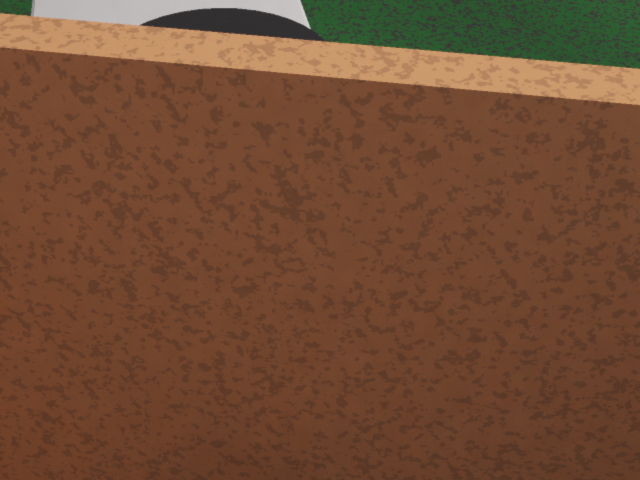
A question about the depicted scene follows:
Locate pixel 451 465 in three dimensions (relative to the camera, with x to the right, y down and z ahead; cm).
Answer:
(2.9, 4.9, 20.6)

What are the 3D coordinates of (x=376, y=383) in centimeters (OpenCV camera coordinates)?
(1.1, 2.9, 19.1)

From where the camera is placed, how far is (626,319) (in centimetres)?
17.1

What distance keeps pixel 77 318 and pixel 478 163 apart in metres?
0.089

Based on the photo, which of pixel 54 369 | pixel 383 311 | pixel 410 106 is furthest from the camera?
pixel 54 369

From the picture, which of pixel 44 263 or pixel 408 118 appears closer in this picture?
pixel 408 118

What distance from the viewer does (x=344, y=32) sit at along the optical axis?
2428 mm

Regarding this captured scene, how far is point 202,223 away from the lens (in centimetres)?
16.9

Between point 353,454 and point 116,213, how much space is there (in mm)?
78

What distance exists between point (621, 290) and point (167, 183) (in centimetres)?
8.2

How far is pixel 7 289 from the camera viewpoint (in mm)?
188

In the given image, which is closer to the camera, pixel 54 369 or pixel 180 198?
pixel 180 198

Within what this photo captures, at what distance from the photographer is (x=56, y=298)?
18.8cm

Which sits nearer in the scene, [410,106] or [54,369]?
[410,106]

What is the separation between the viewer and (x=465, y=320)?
17.6cm

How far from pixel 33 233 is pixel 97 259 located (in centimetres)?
1.3

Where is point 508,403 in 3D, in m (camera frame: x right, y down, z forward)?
(0.038, 0.033, 0.190)

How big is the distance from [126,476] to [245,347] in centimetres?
5.9

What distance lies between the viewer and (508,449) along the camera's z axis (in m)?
0.199

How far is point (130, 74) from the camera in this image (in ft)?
0.494

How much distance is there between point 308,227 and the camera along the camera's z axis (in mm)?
167

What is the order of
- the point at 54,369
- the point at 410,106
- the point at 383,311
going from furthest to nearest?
the point at 54,369 > the point at 383,311 > the point at 410,106

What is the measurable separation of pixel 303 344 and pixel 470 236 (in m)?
0.043
